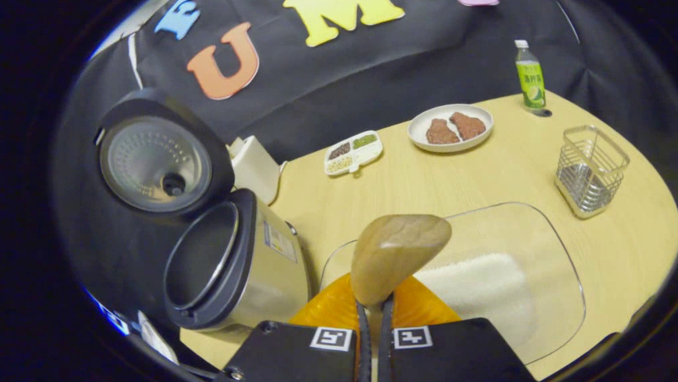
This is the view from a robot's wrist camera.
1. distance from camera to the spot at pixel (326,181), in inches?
approx. 20.7 inches
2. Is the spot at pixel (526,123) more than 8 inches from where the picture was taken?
yep
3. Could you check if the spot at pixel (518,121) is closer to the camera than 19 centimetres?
nope
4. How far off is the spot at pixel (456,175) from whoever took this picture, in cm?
approx. 33.7 centimetres
